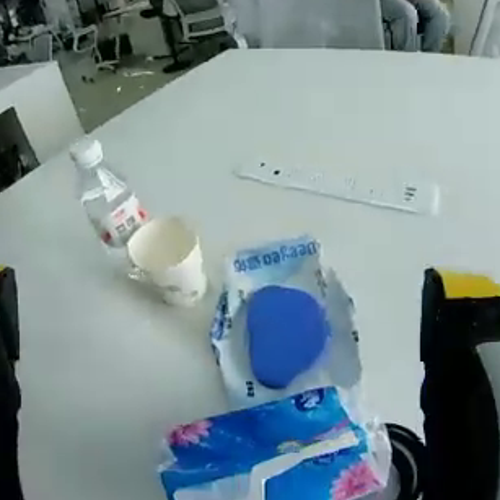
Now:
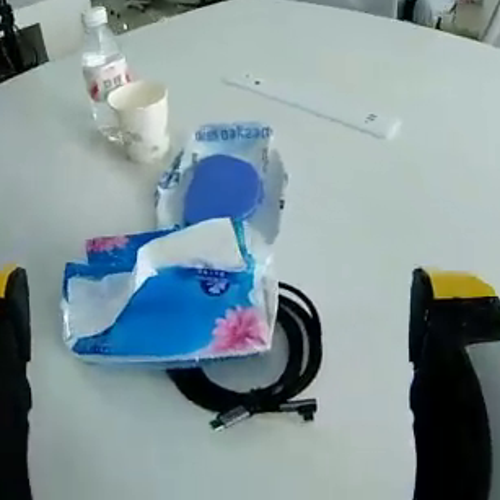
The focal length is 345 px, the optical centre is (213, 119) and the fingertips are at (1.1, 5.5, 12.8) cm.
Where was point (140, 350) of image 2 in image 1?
out of view
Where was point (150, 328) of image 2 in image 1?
out of view
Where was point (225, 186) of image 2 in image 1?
[288, 327]
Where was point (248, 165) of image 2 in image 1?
[304, 294]
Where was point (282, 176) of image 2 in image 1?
[346, 301]
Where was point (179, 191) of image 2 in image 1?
[238, 341]
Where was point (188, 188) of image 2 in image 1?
[247, 337]
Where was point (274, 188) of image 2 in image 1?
[340, 315]
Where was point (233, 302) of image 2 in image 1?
[346, 464]
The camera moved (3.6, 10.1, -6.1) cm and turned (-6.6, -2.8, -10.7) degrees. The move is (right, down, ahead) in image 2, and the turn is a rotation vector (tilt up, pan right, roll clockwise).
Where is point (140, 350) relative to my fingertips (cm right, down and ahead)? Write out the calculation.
In image 1: out of view, so can't triangulate
Depth by eye ≈ 18.4 cm
Right of the camera ≈ -4.7 cm
Down from the camera ≈ 15.1 cm
Offset = (right, down, depth) - fingertips = (-4.7, 15.1, 18.4) - (1.1, 5.5, 12.8) = (-5.8, 9.6, 5.6) cm
Would the fingertips close on that exact spot? no
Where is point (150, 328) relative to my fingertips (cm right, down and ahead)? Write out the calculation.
In image 1: out of view, so can't triangulate
Depth by eye ≈ 19.3 cm
Right of the camera ≈ -4.1 cm
Down from the camera ≈ 13.7 cm
Offset = (right, down, depth) - fingertips = (-4.1, 13.7, 19.3) - (1.1, 5.5, 12.8) = (-5.2, 8.2, 6.5) cm
Would the fingertips close on that exact spot? no
